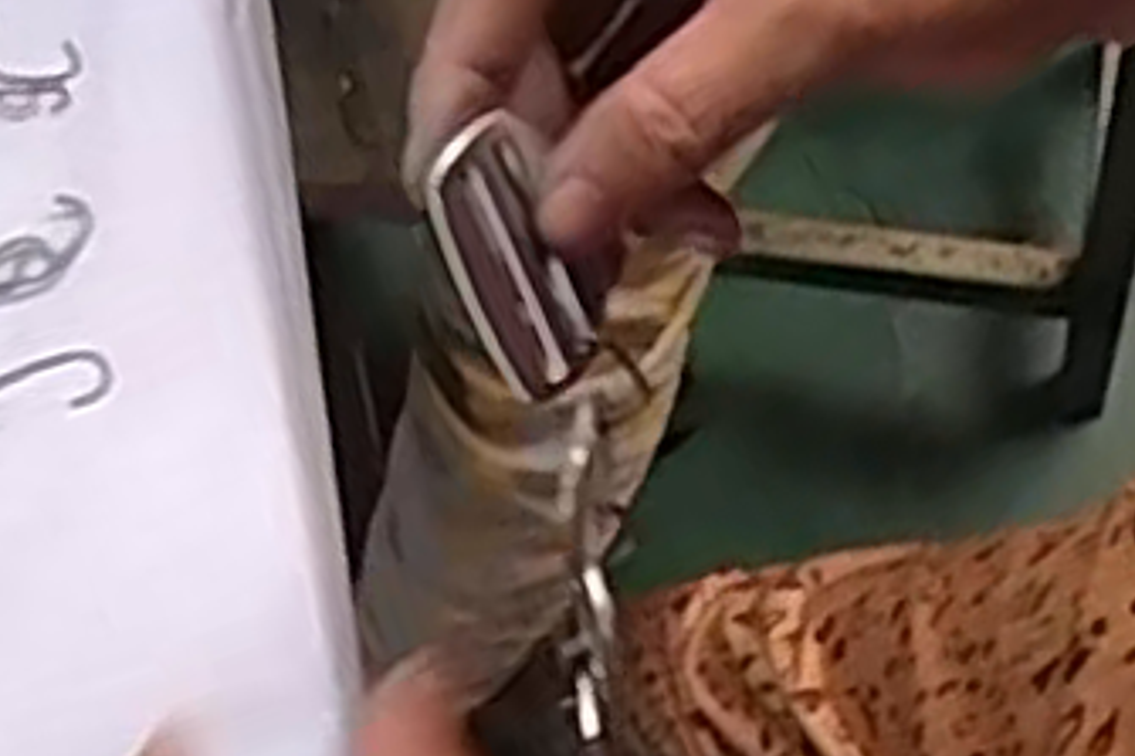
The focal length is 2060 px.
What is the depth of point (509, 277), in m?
0.320
